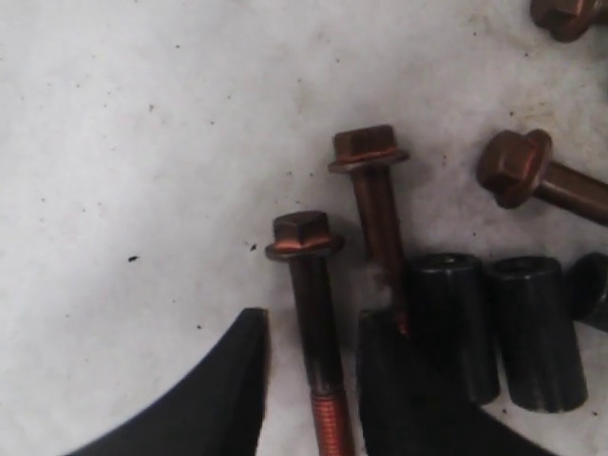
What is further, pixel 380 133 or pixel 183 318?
pixel 183 318

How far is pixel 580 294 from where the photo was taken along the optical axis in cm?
11.3

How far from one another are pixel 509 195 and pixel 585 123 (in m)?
0.03

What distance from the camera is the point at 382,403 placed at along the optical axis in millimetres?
89

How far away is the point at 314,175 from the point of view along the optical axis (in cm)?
12.7

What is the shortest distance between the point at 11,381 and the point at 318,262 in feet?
0.33

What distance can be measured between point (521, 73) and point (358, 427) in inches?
4.07

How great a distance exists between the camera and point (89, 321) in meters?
0.14

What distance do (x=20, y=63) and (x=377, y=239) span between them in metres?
0.11

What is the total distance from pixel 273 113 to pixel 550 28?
0.235ft

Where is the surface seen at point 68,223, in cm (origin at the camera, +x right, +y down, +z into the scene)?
(-6.7, 0.5, 13.4)

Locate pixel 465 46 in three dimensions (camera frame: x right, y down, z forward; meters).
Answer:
(0.042, -0.042, 0.122)

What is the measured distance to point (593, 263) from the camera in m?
0.11

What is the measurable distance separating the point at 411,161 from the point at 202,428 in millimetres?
85

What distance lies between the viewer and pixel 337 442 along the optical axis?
11.6cm

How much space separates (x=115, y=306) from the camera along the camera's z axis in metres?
0.14

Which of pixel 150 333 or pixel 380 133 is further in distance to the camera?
pixel 150 333

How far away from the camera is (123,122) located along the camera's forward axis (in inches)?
5.12

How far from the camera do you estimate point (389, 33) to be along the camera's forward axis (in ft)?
0.40

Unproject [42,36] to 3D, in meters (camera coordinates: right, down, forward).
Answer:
(-0.072, -0.047, 0.130)

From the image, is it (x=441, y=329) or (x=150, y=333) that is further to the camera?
(x=150, y=333)
